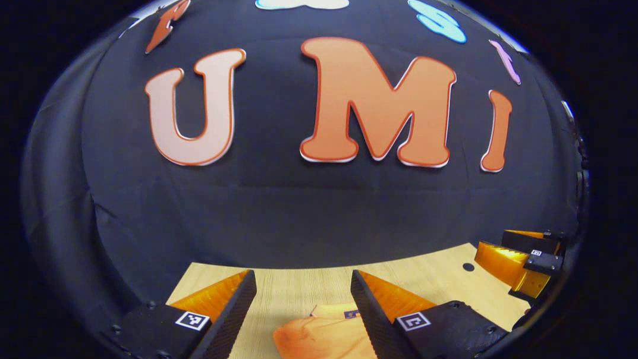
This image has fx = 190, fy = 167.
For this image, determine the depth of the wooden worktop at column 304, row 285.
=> About 480 millimeters
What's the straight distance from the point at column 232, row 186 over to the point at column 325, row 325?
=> About 450 millimeters
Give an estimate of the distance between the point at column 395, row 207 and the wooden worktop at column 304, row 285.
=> About 366 millimeters
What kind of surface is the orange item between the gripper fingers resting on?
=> A light wooden tabletop.
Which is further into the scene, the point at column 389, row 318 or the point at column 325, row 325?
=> The point at column 325, row 325
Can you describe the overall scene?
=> A wide-angle view shows a light wooden table in front of a dark fabric backdrop decorated with colourful cut-out letters. Black and orange gripper fingers reach in from the bottom, with an orange fabric-like item between them. Another black and orange gripper is visible at the right.
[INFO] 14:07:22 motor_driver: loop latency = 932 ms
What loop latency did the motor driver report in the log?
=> The motor driver reported a loop latency of 932 ms.
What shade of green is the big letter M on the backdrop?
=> It isn't green; it's orange.
